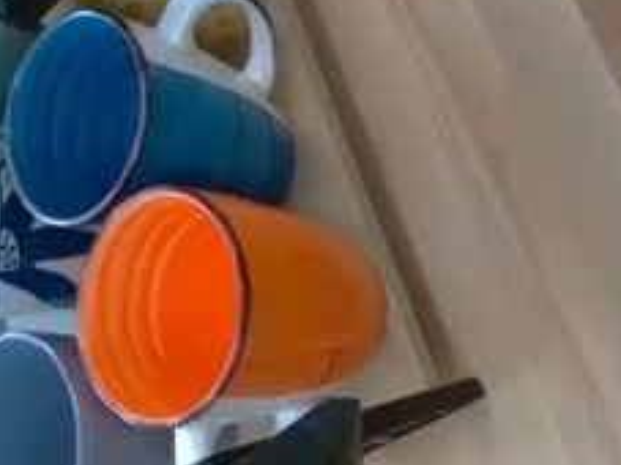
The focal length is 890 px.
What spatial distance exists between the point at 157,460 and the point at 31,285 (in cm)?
9.7

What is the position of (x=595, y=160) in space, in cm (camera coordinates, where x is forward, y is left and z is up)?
(37.6, -12.4, 3.2)

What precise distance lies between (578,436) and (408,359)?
0.08m

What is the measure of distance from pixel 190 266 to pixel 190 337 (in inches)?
1.22

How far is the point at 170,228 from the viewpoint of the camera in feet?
1.11

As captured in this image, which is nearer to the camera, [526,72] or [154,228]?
[154,228]

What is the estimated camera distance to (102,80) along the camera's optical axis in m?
0.39

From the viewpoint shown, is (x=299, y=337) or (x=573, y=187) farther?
(x=573, y=187)

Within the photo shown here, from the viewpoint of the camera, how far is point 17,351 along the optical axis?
387 mm

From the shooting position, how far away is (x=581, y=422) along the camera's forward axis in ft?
1.20

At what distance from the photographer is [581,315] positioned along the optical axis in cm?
37.2

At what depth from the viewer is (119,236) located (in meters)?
0.34

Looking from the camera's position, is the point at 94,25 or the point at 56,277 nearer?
the point at 94,25

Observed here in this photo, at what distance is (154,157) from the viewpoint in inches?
13.51

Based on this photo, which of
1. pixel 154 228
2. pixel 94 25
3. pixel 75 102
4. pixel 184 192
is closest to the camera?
pixel 184 192

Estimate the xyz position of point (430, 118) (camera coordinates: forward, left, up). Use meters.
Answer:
(0.434, -0.060, 0.055)

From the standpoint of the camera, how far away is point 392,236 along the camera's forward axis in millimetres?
440

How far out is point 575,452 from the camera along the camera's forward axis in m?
0.37

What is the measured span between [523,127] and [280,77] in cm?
12.0

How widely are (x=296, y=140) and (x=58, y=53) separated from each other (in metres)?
0.11

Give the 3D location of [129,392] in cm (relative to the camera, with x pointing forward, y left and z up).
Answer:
(33.5, 6.5, -5.9)

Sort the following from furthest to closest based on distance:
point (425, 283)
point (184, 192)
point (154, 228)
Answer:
point (425, 283) > point (154, 228) > point (184, 192)

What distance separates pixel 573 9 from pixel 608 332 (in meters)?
0.14
